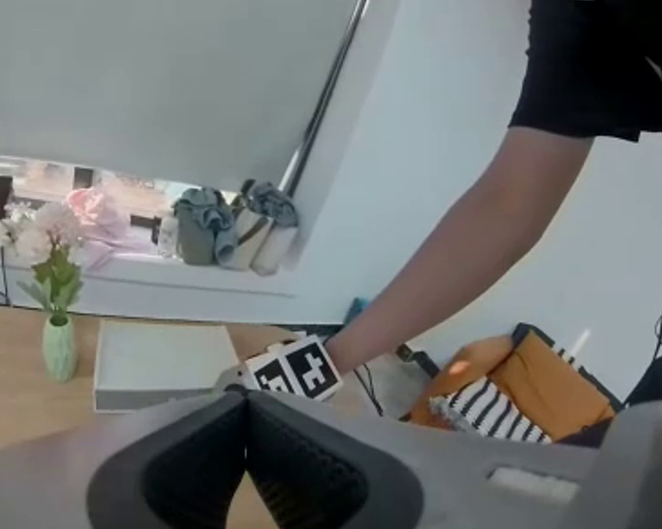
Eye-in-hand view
[request] How far back from the lens is the spot at (233, 263)?
[A] 50 cm
[B] 34 cm
[C] 104 cm
[D] 72 cm
[reply] C
[request] How far back from the lens is the spot at (144, 189)?
[A] 197 cm
[B] 109 cm
[reply] B
[request] How far back from the lens is the spot at (267, 294)?
[A] 238 cm
[B] 455 cm
[C] 869 cm
[D] 124 cm
[reply] D
[request] How far back from the lens is the spot at (138, 314)?
[A] 32 cm
[B] 65 cm
[C] 92 cm
[D] 45 cm
[reply] C
[request] How far back from the lens is the spot at (419, 28)?
[A] 211 cm
[B] 98 cm
[C] 45 cm
[reply] B
[request] How far back from the lens is the spot at (312, 48)?
[A] 177 cm
[B] 542 cm
[C] 101 cm
[D] 310 cm
[reply] C
[request] How far is the spot at (233, 263) away from the spot at (419, 28)?
[A] 86 cm
[B] 57 cm
[C] 129 cm
[D] 38 cm
[reply] C
